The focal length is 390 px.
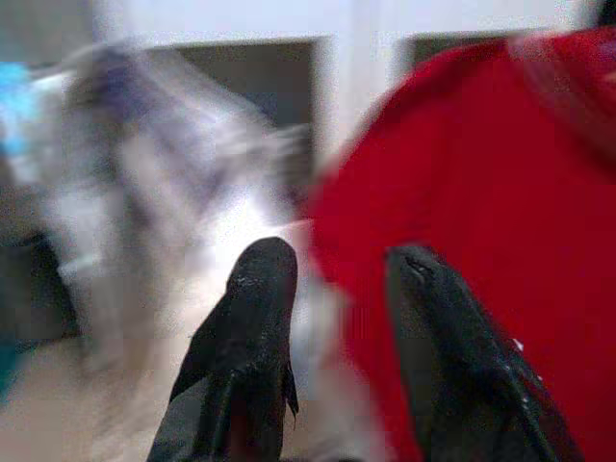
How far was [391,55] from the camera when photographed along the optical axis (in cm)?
61.4

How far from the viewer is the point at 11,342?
85.5 cm

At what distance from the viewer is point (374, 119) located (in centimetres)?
34.5

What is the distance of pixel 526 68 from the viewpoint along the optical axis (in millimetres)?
250

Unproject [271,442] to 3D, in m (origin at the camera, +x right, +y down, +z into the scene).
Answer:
(-0.007, 0.038, 0.069)

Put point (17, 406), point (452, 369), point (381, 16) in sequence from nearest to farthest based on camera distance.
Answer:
point (452, 369)
point (381, 16)
point (17, 406)

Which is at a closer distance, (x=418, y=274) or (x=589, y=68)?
(x=418, y=274)

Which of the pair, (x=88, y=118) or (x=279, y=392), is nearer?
(x=279, y=392)

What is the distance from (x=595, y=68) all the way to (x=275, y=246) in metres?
0.229

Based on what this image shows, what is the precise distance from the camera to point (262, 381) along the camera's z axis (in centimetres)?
6.1

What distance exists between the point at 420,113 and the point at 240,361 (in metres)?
0.303

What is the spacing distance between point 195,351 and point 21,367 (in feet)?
3.439

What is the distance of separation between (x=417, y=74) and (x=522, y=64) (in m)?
0.078

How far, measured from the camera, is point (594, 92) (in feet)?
0.720

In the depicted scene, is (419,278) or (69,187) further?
(69,187)

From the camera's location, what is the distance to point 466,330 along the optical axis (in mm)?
65

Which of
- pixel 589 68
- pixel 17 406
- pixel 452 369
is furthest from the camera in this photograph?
pixel 17 406

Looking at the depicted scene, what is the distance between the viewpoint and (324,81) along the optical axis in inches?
24.51

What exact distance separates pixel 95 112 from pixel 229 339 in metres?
0.244

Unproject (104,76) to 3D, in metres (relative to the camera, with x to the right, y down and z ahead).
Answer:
(-0.126, -0.093, 0.237)

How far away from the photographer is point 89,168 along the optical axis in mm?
265

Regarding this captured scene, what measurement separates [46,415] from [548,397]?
1.024 m

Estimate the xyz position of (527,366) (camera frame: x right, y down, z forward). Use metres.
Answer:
(0.034, 0.022, 0.062)
